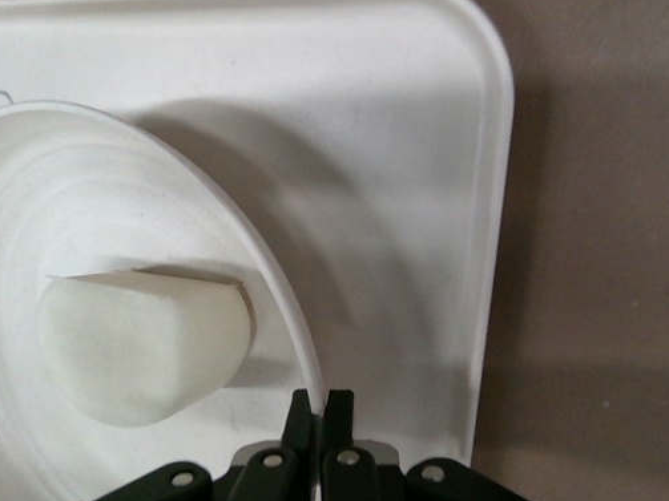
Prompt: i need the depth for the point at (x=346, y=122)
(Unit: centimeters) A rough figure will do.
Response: 17

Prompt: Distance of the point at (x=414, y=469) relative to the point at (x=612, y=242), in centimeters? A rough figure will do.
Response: 8

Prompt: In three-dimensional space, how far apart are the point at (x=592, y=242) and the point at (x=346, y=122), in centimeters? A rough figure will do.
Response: 8

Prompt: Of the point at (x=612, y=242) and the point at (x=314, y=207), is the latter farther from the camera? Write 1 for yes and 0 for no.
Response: 1

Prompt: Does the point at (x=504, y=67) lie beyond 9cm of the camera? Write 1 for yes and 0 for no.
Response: 1

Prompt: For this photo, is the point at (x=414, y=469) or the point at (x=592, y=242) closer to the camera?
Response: point at (x=414, y=469)

